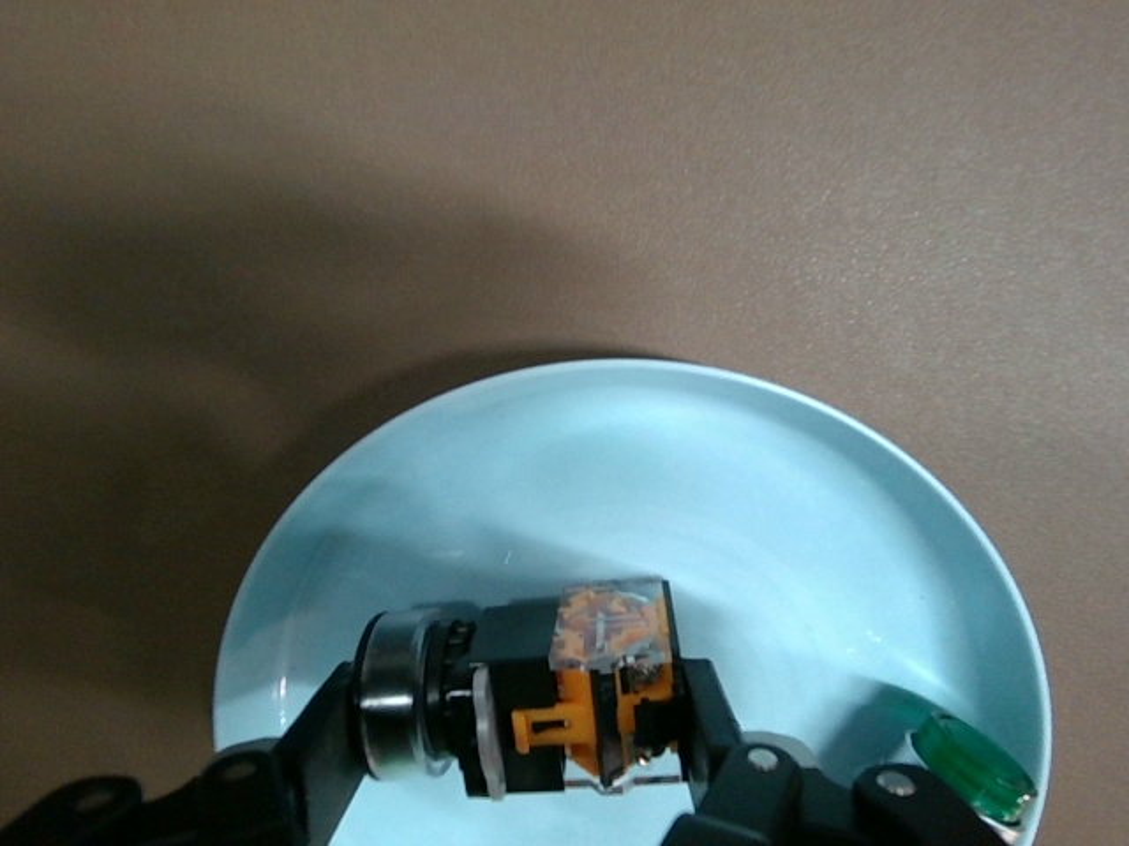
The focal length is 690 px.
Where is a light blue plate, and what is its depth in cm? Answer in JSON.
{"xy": [849, 600], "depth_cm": 15.7}
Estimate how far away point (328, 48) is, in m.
0.140
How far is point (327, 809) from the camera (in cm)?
12.6
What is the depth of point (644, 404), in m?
0.147
